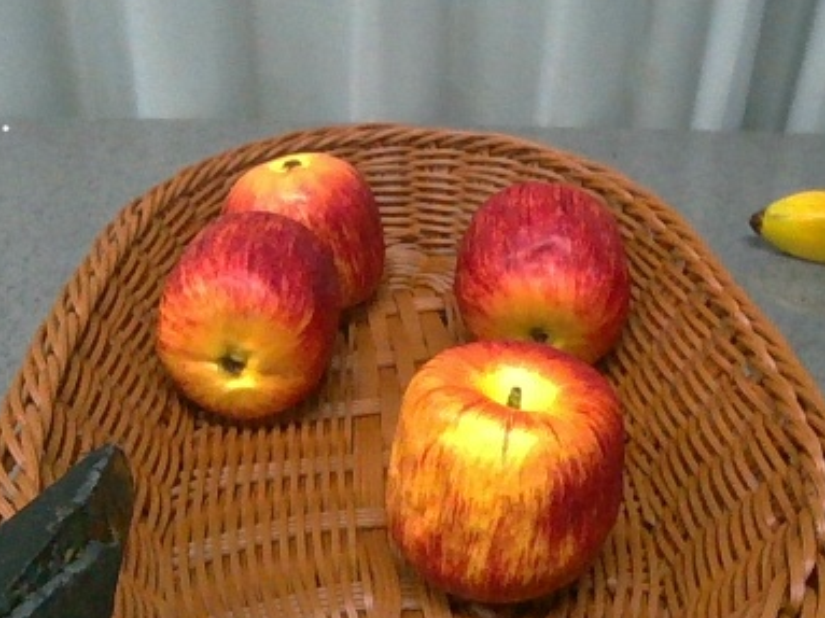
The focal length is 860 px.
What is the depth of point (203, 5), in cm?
62.1
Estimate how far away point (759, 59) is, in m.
0.65
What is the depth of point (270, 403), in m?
0.31
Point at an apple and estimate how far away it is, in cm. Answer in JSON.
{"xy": [502, 470], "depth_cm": 22.0}
